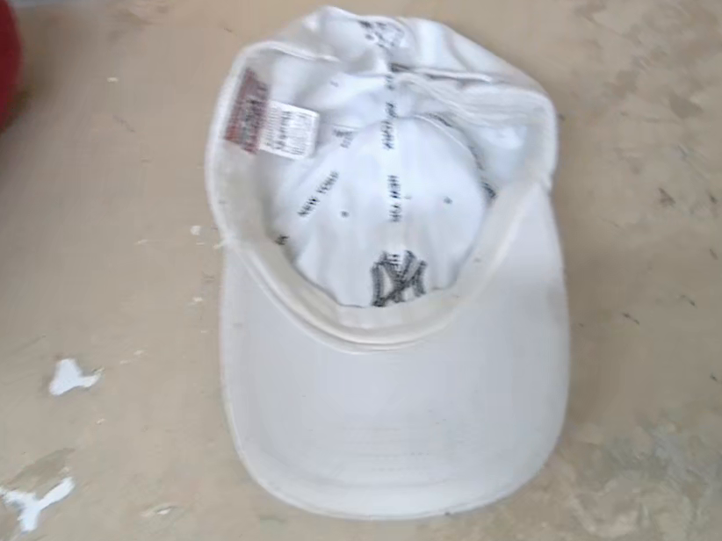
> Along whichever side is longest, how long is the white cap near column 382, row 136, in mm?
268
